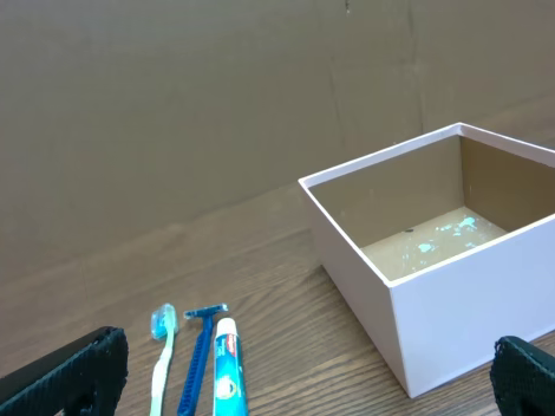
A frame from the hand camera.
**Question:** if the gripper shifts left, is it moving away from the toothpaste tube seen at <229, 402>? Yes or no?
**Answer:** no

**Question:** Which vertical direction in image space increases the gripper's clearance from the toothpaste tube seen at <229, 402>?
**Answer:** up

